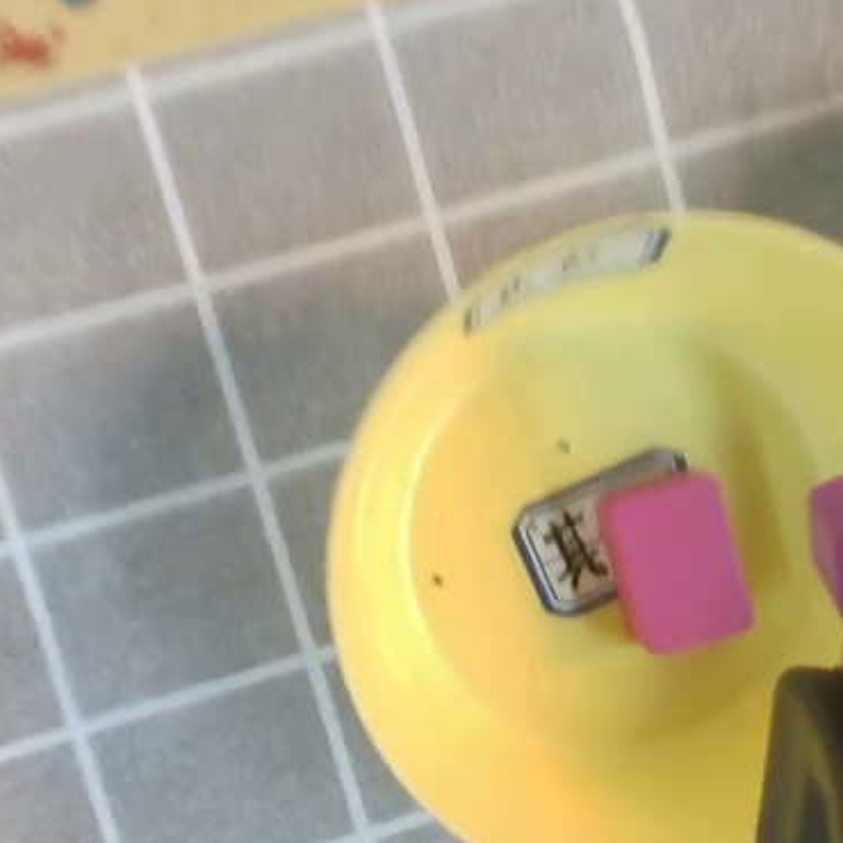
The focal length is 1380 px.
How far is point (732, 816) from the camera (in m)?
0.259
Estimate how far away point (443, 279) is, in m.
0.275
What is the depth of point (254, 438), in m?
0.272
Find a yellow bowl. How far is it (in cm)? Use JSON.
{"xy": [727, 340], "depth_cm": 27.1}
